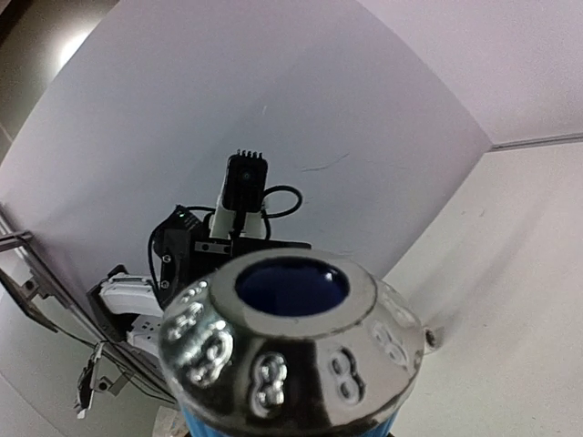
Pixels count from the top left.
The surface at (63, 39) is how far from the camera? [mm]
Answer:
Depth: 931 millimetres.
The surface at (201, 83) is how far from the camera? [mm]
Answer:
Depth: 648 millimetres.
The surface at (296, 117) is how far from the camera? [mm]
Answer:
Depth: 666 millimetres.
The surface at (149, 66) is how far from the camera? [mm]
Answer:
Depth: 637 millimetres.
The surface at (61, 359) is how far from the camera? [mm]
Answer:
Depth: 1087 millimetres.
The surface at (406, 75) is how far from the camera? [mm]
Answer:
Depth: 663 millimetres.
